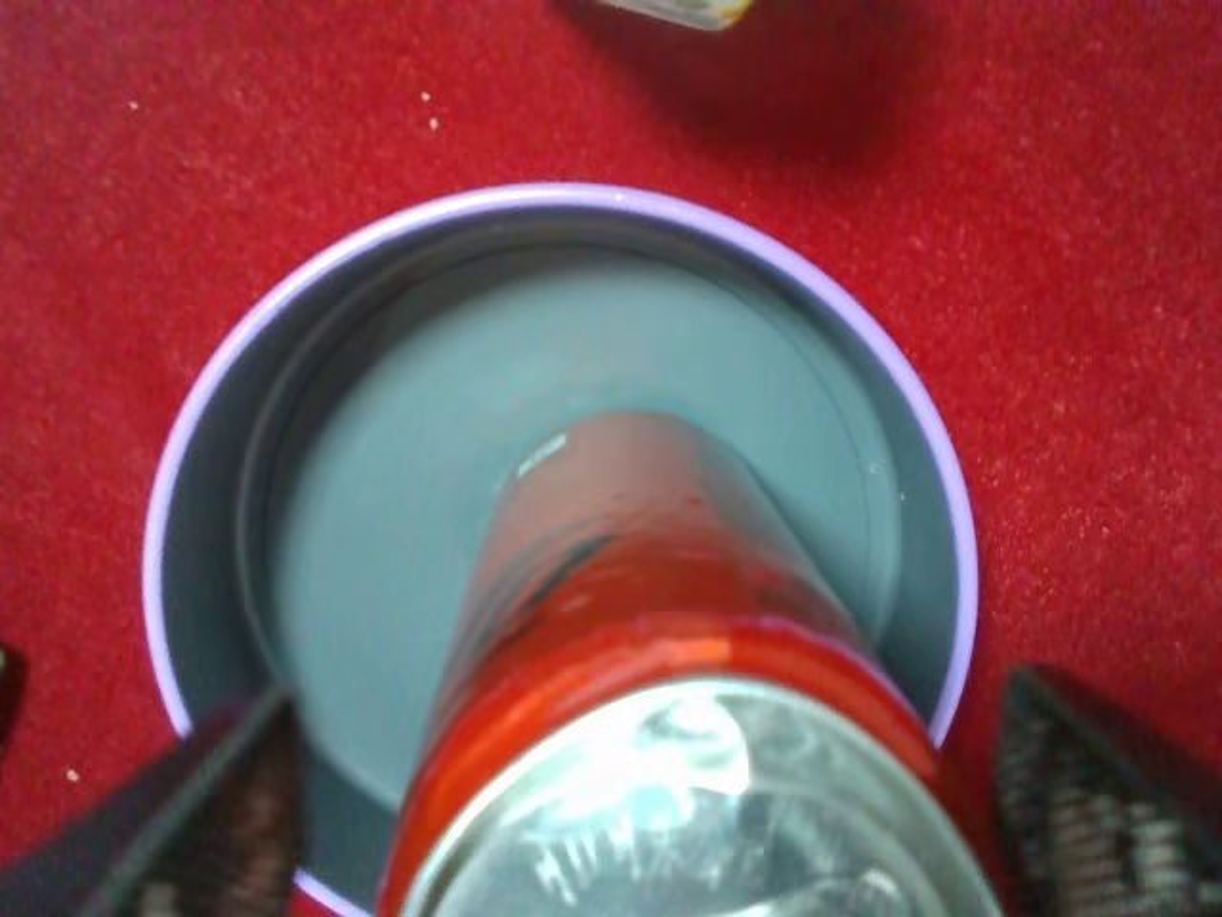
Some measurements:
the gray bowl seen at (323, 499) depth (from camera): 236 mm
